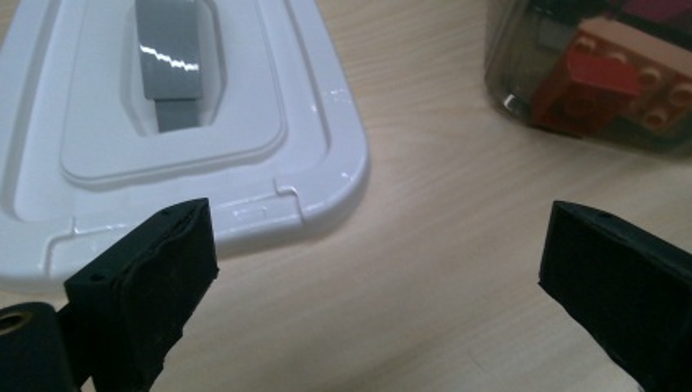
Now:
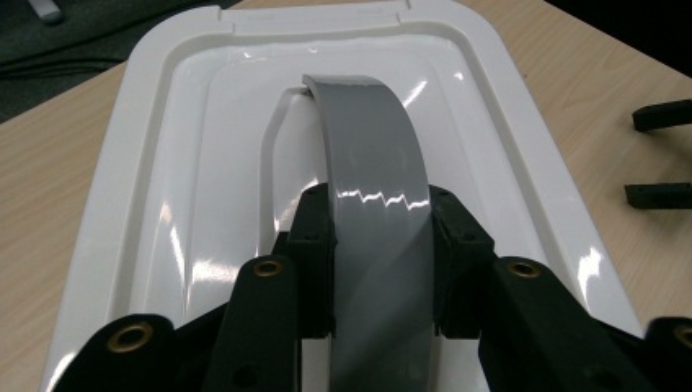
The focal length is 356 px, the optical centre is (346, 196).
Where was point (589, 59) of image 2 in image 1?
out of view
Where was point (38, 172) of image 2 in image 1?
out of view
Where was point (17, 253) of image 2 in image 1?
out of view
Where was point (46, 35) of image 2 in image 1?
out of view
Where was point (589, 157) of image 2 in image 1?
out of view
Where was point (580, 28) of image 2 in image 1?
out of view
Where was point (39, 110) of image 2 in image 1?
out of view
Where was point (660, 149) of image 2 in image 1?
out of view
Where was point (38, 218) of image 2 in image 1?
out of view
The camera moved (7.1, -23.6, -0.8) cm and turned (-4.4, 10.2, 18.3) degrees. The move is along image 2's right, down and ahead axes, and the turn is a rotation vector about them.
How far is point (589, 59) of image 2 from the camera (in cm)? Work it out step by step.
In image 1: out of view, so can't triangulate
Depth ≈ 39.0 cm
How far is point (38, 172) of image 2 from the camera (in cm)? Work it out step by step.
In image 1: out of view, so can't triangulate
Depth ≈ 29.0 cm
